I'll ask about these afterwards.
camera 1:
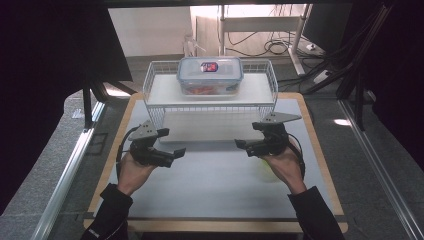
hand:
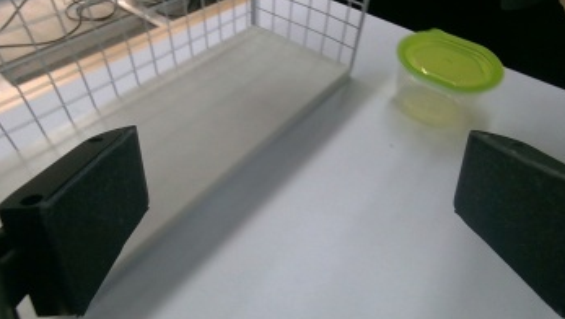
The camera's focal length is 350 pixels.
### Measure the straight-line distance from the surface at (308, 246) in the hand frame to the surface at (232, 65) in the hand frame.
23.1 centimeters.

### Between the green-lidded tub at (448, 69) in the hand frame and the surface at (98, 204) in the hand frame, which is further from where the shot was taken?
The green-lidded tub at (448, 69) in the hand frame.

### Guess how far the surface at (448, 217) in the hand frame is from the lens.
30.2 centimeters.

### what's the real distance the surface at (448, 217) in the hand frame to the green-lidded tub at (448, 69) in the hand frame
14.8 centimeters.

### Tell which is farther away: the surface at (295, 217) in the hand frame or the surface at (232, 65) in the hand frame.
The surface at (232, 65) in the hand frame.

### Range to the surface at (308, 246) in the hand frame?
27.2 centimeters.

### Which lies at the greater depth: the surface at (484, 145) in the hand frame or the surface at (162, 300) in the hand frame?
The surface at (162, 300) in the hand frame.

